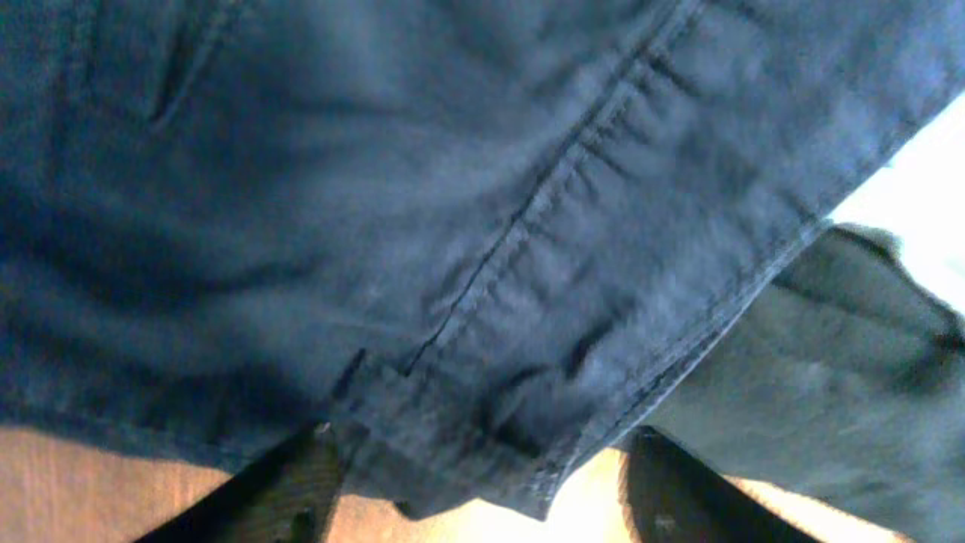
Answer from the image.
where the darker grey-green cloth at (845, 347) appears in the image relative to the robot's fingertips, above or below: above
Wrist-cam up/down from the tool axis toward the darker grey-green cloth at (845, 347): up
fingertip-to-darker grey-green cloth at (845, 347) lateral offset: right 0.079 m
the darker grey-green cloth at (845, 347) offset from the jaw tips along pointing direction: 0.017 m
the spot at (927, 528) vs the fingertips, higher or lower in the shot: lower
